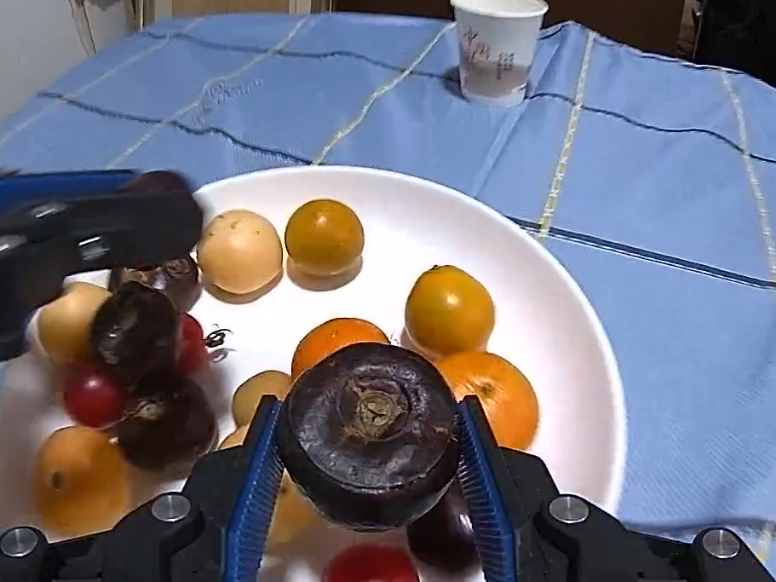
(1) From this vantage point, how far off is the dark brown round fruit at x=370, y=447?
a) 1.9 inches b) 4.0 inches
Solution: b)
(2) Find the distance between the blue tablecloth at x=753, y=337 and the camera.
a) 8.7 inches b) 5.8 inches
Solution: a)
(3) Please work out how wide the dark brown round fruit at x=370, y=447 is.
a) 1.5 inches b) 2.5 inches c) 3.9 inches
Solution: a)
